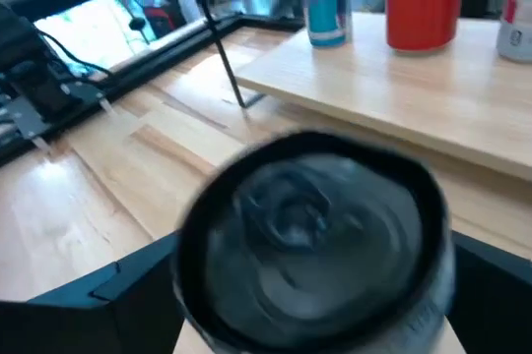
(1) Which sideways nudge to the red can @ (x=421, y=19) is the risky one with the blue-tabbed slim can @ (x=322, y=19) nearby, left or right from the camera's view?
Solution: left
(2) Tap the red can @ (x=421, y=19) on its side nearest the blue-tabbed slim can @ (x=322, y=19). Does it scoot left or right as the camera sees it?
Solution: right
